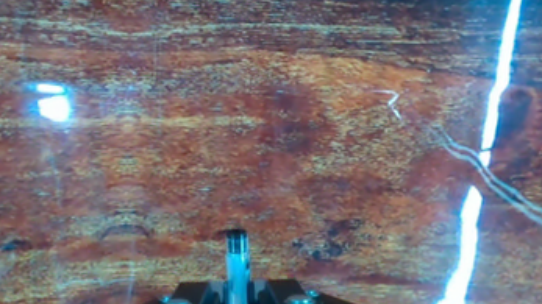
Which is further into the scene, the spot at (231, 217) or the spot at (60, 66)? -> spot at (231, 217)
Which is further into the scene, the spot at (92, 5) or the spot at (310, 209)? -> spot at (310, 209)
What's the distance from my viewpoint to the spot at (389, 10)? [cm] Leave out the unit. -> 49.0
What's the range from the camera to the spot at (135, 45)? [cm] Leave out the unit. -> 45.5
